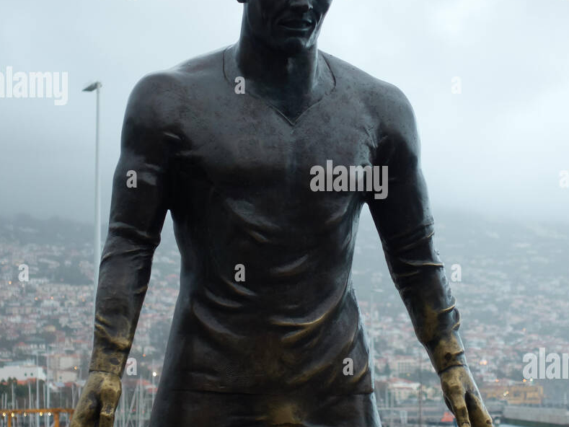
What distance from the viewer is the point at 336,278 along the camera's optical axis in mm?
4054

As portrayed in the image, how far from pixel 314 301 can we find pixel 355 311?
25cm

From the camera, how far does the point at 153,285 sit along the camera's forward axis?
93.6ft

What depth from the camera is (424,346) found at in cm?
438

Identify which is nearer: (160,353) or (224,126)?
(224,126)

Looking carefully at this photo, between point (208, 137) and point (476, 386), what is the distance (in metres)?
1.52

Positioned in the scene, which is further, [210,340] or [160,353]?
[160,353]

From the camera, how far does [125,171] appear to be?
13.3 ft

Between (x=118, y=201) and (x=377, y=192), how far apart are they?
1.06 metres

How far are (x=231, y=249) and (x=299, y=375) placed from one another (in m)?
0.55

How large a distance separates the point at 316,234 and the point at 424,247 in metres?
0.58

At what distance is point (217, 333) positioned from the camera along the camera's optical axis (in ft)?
13.0

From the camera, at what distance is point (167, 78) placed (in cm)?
412

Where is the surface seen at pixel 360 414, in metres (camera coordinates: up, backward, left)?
(-0.79, -4.04, -0.30)

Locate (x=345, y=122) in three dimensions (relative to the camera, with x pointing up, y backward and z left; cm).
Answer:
(37, -416, -25)

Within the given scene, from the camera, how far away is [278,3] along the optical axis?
3.94 meters

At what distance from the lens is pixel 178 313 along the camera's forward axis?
13.5 ft

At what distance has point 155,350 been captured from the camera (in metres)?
40.7

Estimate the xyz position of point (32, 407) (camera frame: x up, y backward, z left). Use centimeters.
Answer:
(-974, -5250, 1267)

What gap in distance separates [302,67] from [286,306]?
0.98m

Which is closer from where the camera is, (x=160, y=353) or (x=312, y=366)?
(x=312, y=366)
